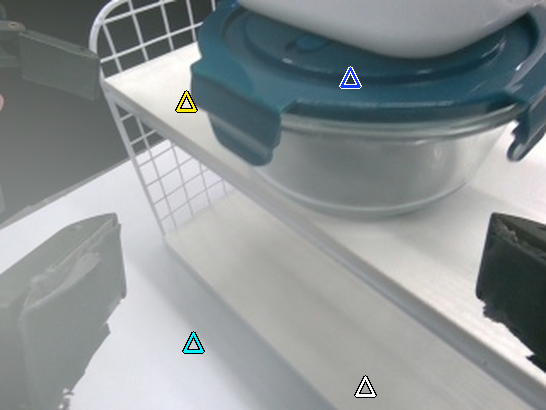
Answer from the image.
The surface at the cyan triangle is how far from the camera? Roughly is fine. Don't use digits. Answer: Thirty-four centimetres.
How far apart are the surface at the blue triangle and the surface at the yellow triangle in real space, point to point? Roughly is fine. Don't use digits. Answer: Sixteen centimetres.
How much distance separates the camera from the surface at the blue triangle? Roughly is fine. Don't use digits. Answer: Thirteen centimetres.
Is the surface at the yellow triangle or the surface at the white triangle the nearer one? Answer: The surface at the yellow triangle.
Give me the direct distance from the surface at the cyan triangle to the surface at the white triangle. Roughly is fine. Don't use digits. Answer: Sixteen centimetres.
